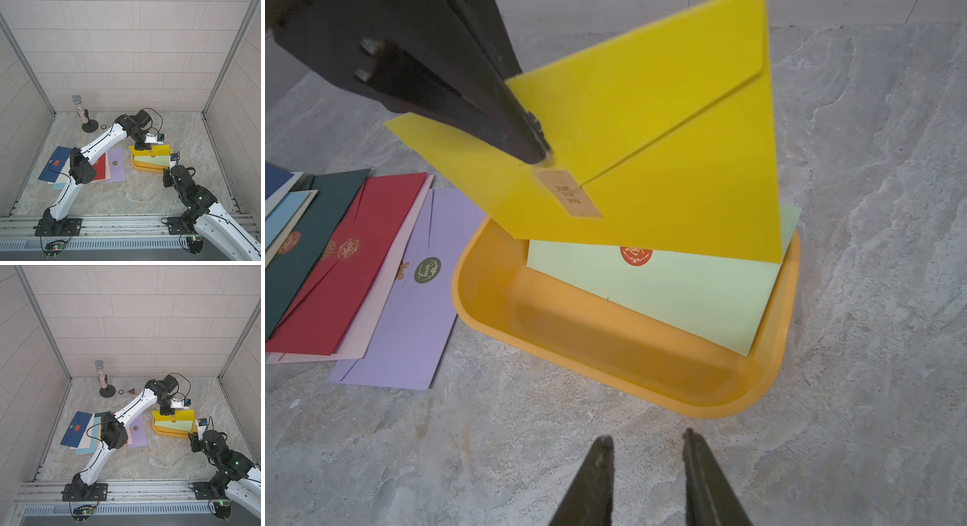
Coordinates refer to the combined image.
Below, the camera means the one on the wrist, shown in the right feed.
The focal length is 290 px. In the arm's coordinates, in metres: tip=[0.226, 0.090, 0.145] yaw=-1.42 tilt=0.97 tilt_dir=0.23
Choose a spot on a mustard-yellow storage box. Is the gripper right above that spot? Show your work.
Mustard-yellow storage box: pixel (604, 377)
Spot straight below the gripper: (670, 450)
Gap right in the picture ≈ -0.040 m
Gap up in the picture ≈ 0.037 m
Picture right, in the arm's axes = (cos(yaw), sin(yaw)) = (cos(-1.42), sin(-1.42)) = (0.150, -0.989)
Picture up, in the arm's axes = (-sin(yaw), cos(yaw)) = (0.989, 0.150)
Move = gap right * picture right + gap up * picture up = -0.040 * (0.150, -0.989) + 0.037 * (0.989, 0.150) = (0.031, 0.045) m
New position = tip + move = (0.226, 0.090) + (0.031, 0.045) = (0.257, 0.135) m
Distance to move = sqrt(0.031^2 + 0.045^2) = 0.055 m
Lined up (within 0.02 m)? 0.055 >= 0.02, so no
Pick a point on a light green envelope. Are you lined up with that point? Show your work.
Light green envelope: pixel (671, 296)
Spot straight below the gripper: (670, 450)
Gap right in the picture ≈ 0.006 m
Gap up in the picture ≈ 0.105 m
Picture right, in the arm's axes = (cos(yaw), sin(yaw)) = (cos(-1.42), sin(-1.42)) = (0.150, -0.989)
Picture up, in the arm's axes = (-sin(yaw), cos(yaw)) = (0.989, 0.150)
Move = gap right * picture right + gap up * picture up = 0.006 * (0.150, -0.989) + 0.105 * (0.989, 0.150) = (0.105, 0.010) m
New position = tip + move = (0.226, 0.090) + (0.105, 0.010) = (0.331, 0.100) m
Distance to move = sqrt(0.105^2 + 0.010^2) = 0.105 m
Lined up (within 0.02 m)? 0.105 >= 0.02, so no
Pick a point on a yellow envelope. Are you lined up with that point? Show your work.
Yellow envelope: pixel (671, 159)
Spot straight below the gripper: (670, 450)
Gap right in the picture ≈ 0.012 m
Gap up in the picture ≈ 0.107 m
Picture right, in the arm's axes = (cos(yaw), sin(yaw)) = (cos(-1.42), sin(-1.42)) = (0.150, -0.989)
Picture up, in the arm's axes = (-sin(yaw), cos(yaw)) = (0.989, 0.150)
Move = gap right * picture right + gap up * picture up = 0.012 * (0.150, -0.989) + 0.107 * (0.989, 0.150) = (0.108, 0.004) m
New position = tip + move = (0.226, 0.090) + (0.108, 0.004) = (0.334, 0.094) m
Distance to move = sqrt(0.108^2 + 0.004^2) = 0.108 m
Lined up (within 0.02 m)? 0.108 >= 0.02, so no
